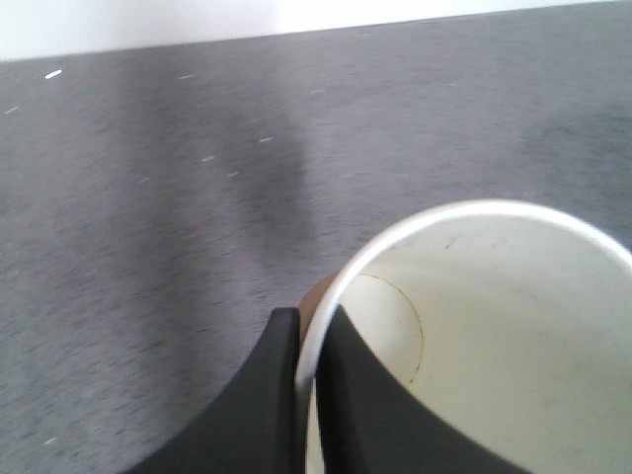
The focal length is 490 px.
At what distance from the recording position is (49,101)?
417 mm

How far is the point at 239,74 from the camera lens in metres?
0.449

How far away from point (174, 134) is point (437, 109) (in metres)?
0.242

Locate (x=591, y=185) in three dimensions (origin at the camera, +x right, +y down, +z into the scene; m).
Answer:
(0.260, -0.028, 0.445)

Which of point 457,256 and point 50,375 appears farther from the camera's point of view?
point 50,375

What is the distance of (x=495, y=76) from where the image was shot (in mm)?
479

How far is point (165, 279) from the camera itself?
0.372 m

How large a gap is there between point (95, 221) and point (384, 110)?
267 mm

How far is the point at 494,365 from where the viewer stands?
0.138 metres

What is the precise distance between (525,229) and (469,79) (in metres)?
0.403

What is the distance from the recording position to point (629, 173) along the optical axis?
45.4cm

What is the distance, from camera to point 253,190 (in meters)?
0.408

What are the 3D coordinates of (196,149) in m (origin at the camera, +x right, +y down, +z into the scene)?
(-0.092, -0.057, 0.416)

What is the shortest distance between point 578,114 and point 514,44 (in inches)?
3.69

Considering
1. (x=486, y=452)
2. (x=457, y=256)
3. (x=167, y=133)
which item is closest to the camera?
(x=486, y=452)

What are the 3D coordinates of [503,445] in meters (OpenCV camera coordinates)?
(0.053, 0.061, 0.130)

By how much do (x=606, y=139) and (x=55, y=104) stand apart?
0.500 m

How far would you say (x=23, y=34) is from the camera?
0.400m

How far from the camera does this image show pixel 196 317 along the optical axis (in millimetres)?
365

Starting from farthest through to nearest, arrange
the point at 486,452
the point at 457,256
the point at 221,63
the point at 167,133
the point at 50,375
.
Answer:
the point at 221,63, the point at 167,133, the point at 50,375, the point at 457,256, the point at 486,452

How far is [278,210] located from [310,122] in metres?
0.091

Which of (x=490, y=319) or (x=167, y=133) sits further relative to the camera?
(x=167, y=133)
